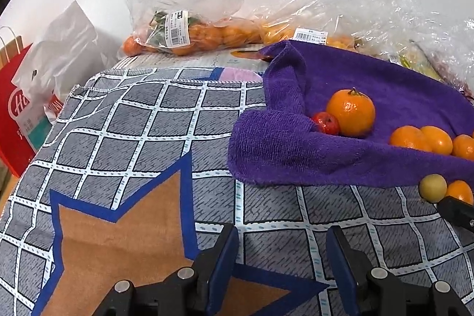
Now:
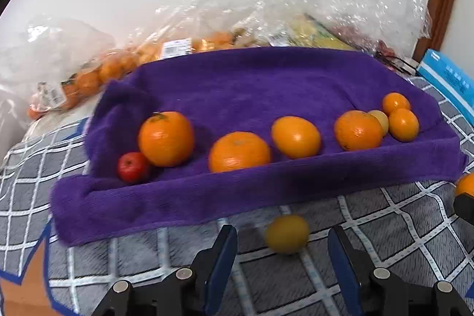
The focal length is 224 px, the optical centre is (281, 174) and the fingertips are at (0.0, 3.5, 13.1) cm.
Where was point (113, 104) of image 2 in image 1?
[287, 63]
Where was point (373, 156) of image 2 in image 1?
out of view
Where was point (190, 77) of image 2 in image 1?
[333, 67]
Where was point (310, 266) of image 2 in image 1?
[453, 231]
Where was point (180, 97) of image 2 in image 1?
[328, 82]
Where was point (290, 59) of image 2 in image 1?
[406, 80]
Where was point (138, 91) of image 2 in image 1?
[304, 62]
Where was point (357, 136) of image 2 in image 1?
[469, 152]
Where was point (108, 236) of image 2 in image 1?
[300, 182]
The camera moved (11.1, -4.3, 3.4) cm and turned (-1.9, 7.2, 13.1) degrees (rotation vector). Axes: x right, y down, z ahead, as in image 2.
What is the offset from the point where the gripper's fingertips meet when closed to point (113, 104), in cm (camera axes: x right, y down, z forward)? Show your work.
In image 1: (287, 63)
Lens distortion: too large to triangulate
Estimated depth ≈ 15.5 cm
Right of the camera ≈ -15.5 cm
Down from the camera ≈ -6.4 cm
From the fingertips = (right, down, depth) - fingertips = (-15.5, -6.4, 15.5) - (0.0, 3.5, 13.1) = (-15.5, -9.9, 2.4) cm
Would the fingertips close on that exact spot? no
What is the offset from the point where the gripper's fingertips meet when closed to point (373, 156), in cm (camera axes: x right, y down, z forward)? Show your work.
In image 1: out of view, so can't triangulate
Estimated depth ≈ 14.3 cm
Right of the camera ≈ 6.2 cm
Down from the camera ≈ -1.2 cm
From the fingertips = (right, down, depth) - fingertips = (6.2, -1.2, 14.3) - (0.0, 3.5, 13.1) = (6.2, -4.7, 1.2) cm
Would the fingertips close on that exact spot? no
